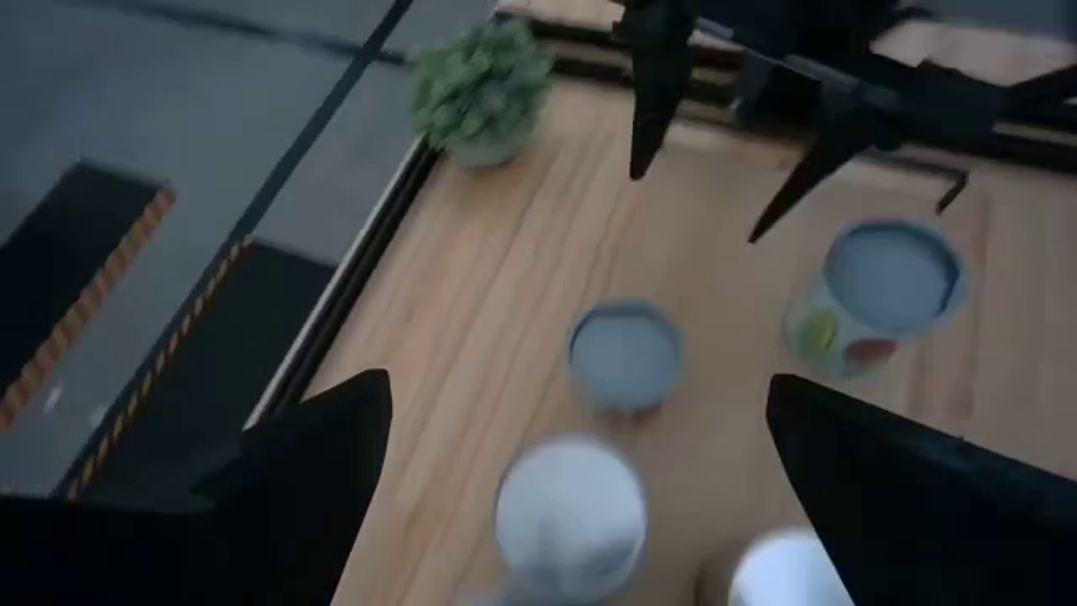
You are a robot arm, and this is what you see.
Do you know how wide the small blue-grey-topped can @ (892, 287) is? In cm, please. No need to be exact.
6 cm

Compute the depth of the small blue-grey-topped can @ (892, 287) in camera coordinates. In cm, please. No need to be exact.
28 cm

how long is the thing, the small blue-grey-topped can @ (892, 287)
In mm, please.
99 mm

